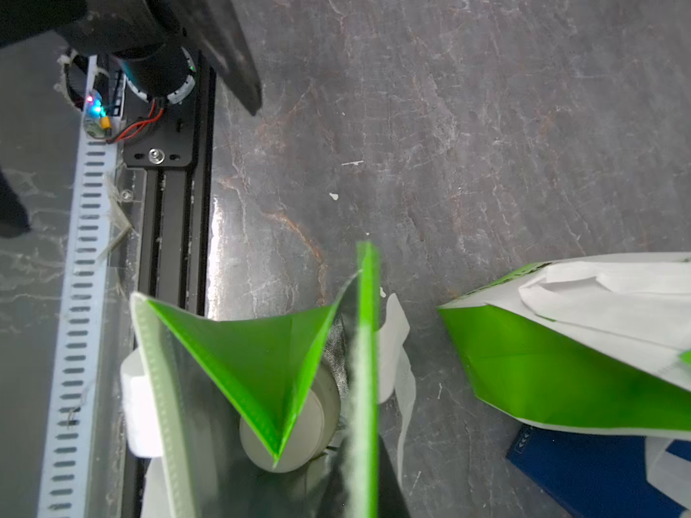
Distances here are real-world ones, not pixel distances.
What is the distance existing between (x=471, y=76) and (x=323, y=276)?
1.010 feet

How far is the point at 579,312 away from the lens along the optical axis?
168 millimetres

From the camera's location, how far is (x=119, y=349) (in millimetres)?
328

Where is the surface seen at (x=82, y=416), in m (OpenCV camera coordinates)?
(-0.246, 0.138, 0.316)

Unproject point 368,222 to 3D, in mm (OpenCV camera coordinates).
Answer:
(28, -39, 370)

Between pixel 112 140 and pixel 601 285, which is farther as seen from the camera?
pixel 112 140

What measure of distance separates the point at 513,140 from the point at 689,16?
0.365m

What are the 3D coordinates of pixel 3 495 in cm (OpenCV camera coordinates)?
(-30.3, 19.6, 30.1)

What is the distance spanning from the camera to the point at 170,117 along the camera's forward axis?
0.366 m

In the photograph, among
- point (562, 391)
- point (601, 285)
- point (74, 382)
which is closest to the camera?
point (601, 285)

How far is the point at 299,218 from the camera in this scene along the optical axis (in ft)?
1.198

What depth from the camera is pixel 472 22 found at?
427mm

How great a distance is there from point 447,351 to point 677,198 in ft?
1.217

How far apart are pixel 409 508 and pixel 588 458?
173 millimetres

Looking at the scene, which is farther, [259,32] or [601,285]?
[259,32]

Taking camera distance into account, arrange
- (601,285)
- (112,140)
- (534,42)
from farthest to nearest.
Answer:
(534,42) → (112,140) → (601,285)

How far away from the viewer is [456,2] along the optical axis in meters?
0.432

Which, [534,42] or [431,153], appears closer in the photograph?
[431,153]

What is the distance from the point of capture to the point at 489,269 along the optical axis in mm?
369

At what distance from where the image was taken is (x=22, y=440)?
0.309 meters

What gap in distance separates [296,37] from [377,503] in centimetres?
45.8

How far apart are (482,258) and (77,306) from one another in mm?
427

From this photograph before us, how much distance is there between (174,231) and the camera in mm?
354
